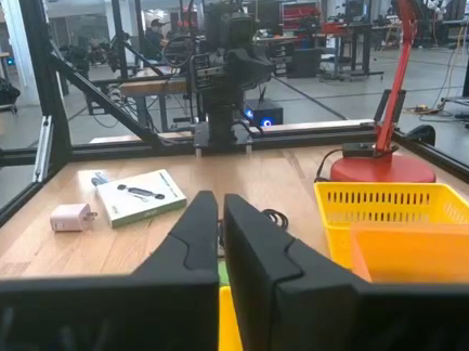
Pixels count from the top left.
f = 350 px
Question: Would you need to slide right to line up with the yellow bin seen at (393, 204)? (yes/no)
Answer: Yes

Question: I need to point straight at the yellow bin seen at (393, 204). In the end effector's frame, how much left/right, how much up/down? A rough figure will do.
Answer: 23 centimetres right, 15 centimetres down

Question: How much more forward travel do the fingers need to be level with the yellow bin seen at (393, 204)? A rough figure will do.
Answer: Around 29 centimetres

